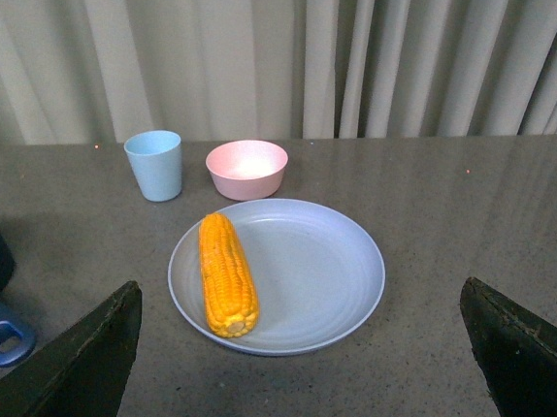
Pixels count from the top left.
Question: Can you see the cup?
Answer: yes

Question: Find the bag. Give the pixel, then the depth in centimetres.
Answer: I can't see the bag here.

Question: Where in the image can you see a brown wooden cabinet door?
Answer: I can't see the brown wooden cabinet door here.

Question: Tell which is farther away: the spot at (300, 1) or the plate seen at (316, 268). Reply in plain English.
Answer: Of the two, the spot at (300, 1) and the plate seen at (316, 268), the farther is the spot at (300, 1).

